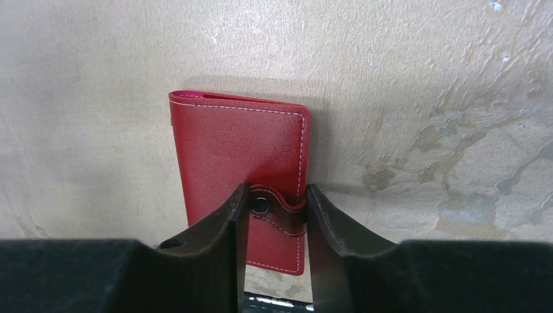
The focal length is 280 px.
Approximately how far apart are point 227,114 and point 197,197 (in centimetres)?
5.7

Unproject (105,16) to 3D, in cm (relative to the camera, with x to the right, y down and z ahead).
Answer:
(-9.4, -7.8, 15.0)

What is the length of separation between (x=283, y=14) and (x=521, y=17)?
89 mm

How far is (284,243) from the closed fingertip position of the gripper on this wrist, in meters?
0.031

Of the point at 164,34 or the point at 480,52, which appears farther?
the point at 164,34

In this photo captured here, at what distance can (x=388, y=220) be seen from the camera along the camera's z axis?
0.504 ft

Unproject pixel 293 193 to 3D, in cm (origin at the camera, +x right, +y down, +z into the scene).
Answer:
(0.6, 1.6, 14.3)

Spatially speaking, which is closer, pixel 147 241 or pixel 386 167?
pixel 386 167

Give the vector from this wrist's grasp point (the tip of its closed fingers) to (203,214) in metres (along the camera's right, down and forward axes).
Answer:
(-0.045, 0.017, 0.019)

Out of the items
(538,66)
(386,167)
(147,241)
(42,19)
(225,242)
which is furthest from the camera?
(147,241)

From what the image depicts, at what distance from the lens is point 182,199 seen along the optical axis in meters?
0.194

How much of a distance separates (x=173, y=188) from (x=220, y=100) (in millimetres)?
86

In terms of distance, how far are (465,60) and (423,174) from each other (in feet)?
0.173

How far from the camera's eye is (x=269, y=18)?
4.97 inches

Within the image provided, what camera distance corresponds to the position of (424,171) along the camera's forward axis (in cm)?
13.6

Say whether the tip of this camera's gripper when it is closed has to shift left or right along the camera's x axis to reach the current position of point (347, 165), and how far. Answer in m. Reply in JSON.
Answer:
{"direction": "right", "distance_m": 0.036}

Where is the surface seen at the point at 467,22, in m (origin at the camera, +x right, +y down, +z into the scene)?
(0.070, -0.053, 0.106)

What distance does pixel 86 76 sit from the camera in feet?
0.564

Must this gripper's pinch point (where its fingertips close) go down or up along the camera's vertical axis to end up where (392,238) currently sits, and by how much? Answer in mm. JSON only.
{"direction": "down", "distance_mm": 28}

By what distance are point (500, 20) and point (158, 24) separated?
0.150 metres

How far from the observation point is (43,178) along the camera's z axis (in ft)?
0.766

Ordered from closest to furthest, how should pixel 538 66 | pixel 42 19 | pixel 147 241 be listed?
pixel 538 66
pixel 42 19
pixel 147 241

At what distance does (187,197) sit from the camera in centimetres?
16.7

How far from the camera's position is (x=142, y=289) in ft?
0.111

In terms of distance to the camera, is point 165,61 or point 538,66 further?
point 165,61

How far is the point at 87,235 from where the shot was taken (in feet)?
0.826

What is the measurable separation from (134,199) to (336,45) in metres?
0.179
